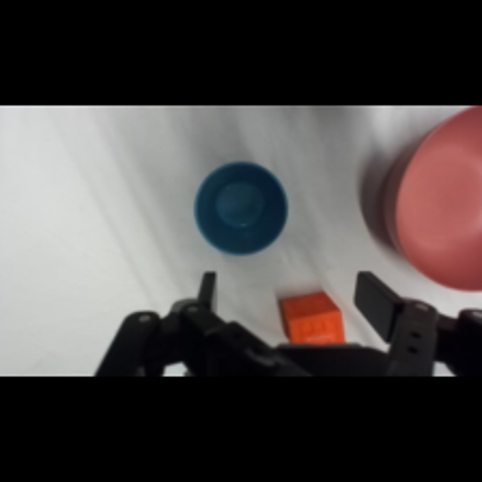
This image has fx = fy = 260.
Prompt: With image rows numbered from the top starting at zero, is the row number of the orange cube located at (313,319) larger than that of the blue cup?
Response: Yes.

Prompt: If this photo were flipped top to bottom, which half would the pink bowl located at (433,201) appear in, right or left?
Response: Right.

